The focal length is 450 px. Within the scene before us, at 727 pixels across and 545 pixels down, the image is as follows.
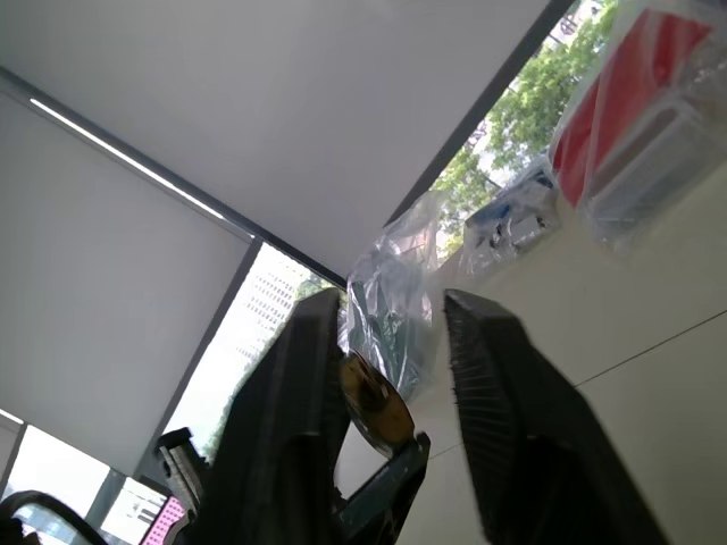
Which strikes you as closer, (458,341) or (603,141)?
(458,341)

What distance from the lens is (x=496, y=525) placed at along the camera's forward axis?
6.9cm

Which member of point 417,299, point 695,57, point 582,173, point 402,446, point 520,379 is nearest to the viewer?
point 520,379

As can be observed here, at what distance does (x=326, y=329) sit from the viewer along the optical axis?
7.8 cm

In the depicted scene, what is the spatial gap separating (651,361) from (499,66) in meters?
0.61

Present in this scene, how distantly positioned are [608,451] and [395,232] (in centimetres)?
59.7

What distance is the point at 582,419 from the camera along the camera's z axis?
64 mm

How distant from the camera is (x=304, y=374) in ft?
0.22

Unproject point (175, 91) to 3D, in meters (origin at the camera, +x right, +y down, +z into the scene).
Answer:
(-0.359, -0.357, 0.875)

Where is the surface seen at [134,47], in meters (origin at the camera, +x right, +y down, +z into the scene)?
(-0.428, -0.433, 0.848)

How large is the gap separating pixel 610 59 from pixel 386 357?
37.5cm

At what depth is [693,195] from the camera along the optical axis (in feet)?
0.95

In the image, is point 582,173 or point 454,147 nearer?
point 582,173

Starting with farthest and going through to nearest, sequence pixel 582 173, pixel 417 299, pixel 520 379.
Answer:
pixel 417 299 → pixel 582 173 → pixel 520 379

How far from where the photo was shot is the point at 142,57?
0.85 metres

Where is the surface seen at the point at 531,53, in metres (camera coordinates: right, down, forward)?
(0.275, -0.349, 0.708)

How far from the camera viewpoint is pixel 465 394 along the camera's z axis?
0.272 feet

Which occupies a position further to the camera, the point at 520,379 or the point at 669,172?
the point at 669,172

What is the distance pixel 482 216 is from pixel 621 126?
231mm

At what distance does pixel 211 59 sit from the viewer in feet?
2.73

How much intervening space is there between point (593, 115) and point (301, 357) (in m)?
0.40

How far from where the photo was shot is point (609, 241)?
1.107 feet

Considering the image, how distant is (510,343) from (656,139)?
29.7cm
